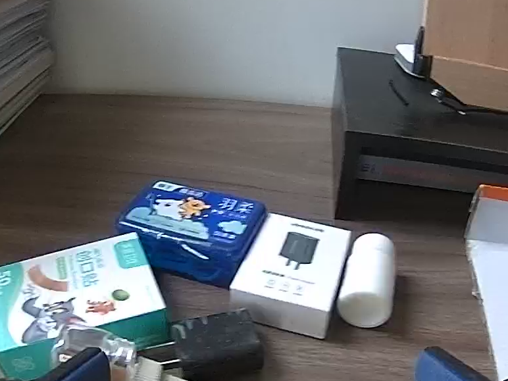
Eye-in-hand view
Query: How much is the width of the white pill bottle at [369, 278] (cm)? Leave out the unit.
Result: 3
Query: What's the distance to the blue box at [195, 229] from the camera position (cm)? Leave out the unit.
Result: 31
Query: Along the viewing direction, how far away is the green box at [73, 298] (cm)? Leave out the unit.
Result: 26
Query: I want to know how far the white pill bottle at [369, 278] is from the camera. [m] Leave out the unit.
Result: 0.28
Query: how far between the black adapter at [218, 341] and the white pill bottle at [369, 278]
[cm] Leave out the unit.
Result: 9
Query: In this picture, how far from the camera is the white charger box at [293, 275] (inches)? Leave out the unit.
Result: 11
